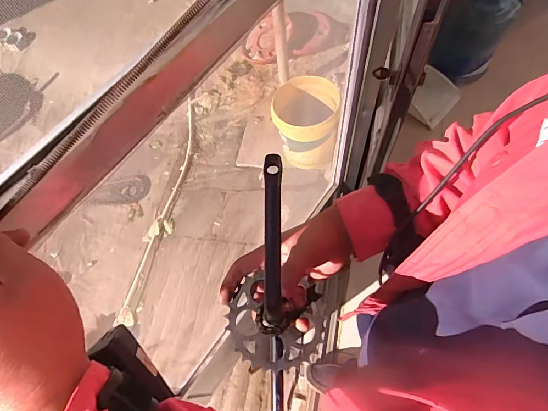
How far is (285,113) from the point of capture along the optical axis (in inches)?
65.52

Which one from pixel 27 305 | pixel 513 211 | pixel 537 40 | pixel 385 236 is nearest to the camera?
pixel 27 305

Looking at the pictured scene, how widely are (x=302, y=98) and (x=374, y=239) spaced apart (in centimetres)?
133.6

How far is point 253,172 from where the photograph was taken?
185.5 centimetres

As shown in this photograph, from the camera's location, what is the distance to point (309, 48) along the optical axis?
81.29 inches

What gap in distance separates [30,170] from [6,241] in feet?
0.20

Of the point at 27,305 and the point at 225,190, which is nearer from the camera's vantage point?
the point at 27,305

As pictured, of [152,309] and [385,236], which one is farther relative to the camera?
[152,309]

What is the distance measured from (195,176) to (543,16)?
1790 mm

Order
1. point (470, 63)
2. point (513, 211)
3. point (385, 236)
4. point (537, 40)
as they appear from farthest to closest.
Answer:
point (537, 40) > point (470, 63) > point (385, 236) > point (513, 211)

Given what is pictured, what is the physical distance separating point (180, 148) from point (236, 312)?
1.81 meters

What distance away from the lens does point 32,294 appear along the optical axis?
0.20 m

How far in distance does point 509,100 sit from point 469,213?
17.8 centimetres

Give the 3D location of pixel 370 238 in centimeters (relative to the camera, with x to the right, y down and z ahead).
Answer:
(10.7, 3.6, 41.2)

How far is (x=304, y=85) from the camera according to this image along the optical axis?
1.60 m

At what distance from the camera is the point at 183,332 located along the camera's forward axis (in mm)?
1663

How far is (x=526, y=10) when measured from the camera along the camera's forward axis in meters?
1.62

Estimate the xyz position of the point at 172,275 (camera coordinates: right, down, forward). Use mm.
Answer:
(-501, 340, 1786)

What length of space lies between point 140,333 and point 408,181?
156.8 cm

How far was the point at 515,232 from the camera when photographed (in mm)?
221

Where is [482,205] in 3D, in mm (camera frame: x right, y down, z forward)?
(133, 0, 237)

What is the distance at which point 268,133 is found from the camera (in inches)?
79.28
